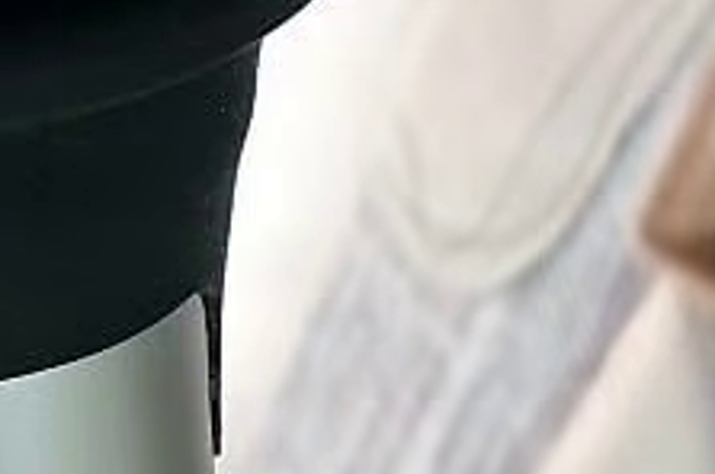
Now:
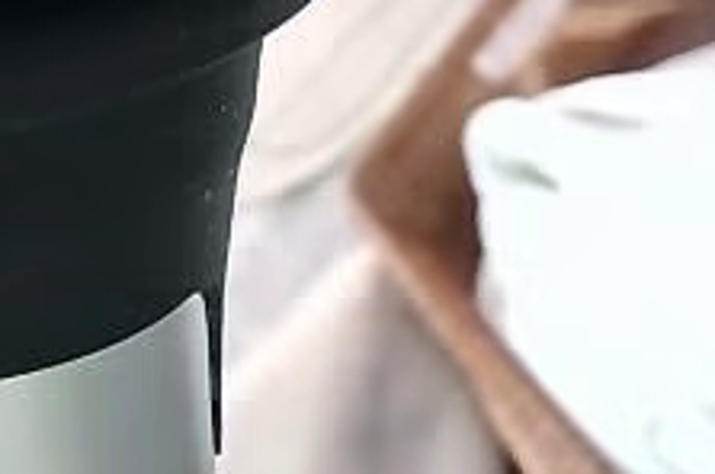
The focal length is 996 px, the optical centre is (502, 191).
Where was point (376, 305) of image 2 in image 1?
[694, 333]
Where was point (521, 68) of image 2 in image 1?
out of view
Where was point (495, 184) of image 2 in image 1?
out of view
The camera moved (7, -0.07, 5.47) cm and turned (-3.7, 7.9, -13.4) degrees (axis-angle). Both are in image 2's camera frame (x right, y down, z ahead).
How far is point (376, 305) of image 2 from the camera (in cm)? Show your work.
Match in image 1: (694, 333)
Lens distortion: small
Without the rotation = (694, 333) rotated by (3.7, -7.9, 13.4) degrees = (525, 291)
Parallax in x = 525 - 376 = 149 px
Pixels from centre = 525 - 502 = 23 px
Depth = (focal length * move right - pixels from centre * move ahead) / parallax = (996 * 7 - 23 * 5.47) / 149 = (6972 - 125.81) / 149 = 6846.19 / 149 = 45.9 cm
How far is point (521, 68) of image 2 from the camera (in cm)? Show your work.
Match in image 1: out of view, so can't triangulate
Estimated depth ≈ 49.3 cm
